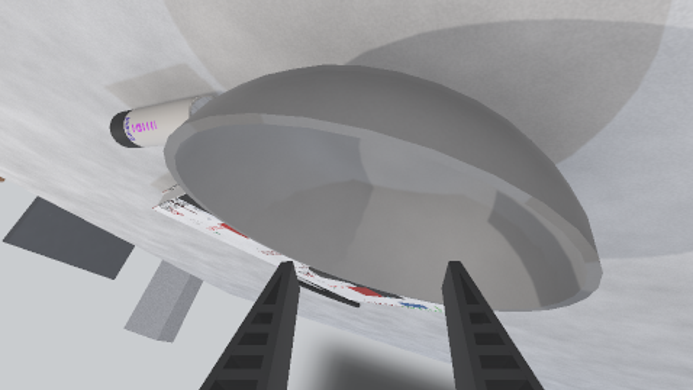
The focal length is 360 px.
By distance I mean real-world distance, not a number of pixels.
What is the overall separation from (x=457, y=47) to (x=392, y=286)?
0.117 meters

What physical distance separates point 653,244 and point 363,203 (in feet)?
0.403

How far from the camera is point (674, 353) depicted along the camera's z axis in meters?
0.263

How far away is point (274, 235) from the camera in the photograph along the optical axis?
0.546ft

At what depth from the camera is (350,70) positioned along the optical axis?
0.248 ft

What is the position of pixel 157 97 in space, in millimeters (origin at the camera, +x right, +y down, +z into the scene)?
(-84, -44, 166)

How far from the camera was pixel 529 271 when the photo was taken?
125 millimetres

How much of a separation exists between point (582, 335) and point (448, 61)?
0.316m

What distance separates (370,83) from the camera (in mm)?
70

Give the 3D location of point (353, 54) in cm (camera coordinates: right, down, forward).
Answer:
(0.2, -4.1, 10.3)

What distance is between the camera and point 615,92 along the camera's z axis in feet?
0.279

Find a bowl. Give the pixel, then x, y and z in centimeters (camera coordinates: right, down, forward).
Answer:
[387, 190], at (2.0, -0.2, 16.4)

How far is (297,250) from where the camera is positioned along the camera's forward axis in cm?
17.2

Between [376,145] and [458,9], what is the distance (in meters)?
0.061

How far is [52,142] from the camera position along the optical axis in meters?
0.281

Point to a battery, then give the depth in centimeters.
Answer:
(154,122), 15.4 centimeters
